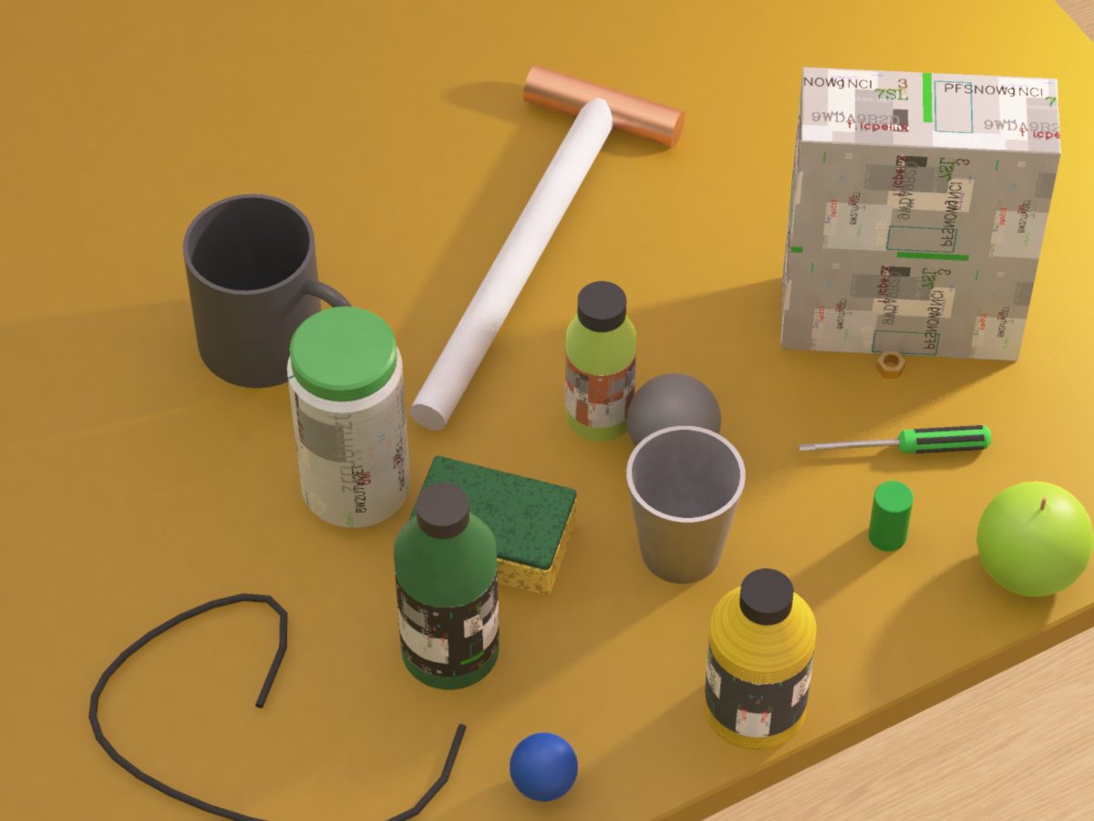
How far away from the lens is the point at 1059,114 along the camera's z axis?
6.631 feet

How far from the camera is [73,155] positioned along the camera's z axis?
2.000 m

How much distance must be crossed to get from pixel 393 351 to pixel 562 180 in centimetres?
28.5

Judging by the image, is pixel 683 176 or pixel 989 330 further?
pixel 683 176

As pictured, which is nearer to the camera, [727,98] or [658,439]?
[658,439]

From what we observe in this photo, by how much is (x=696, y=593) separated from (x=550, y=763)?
6.74 inches

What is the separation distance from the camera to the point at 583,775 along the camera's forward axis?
5.599ft

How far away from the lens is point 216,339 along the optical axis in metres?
1.850

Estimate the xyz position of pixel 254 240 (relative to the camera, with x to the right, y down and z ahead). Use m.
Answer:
(-0.189, -0.110, 1.884)

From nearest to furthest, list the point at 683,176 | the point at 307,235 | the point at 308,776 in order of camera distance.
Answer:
1. the point at 308,776
2. the point at 307,235
3. the point at 683,176

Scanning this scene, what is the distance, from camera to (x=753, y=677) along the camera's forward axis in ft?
5.424

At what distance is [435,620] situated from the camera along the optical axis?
5.519 ft

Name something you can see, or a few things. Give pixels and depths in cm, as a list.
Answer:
- hammer (539, 221): 193.1 cm
- bottle (600, 363): 178.8 cm

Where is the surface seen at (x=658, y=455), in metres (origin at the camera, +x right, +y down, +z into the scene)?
(0.068, 0.027, 1.767)

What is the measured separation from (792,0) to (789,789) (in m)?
0.899

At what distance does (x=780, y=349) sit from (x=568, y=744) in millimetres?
345

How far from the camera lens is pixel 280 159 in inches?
78.65

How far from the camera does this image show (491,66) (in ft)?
6.725
